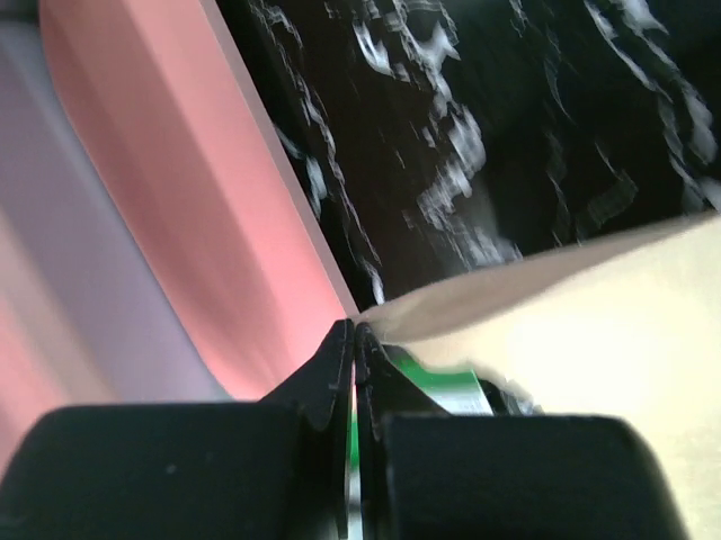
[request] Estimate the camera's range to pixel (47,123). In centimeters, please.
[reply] 34.2 centimeters
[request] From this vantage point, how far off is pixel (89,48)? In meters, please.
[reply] 0.307 meters
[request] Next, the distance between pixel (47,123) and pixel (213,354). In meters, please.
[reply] 0.228 meters
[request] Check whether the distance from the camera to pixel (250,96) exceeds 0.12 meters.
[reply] Yes
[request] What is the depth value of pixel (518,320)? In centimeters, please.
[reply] 26.6 centimeters
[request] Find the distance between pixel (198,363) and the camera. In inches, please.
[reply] 15.8 inches
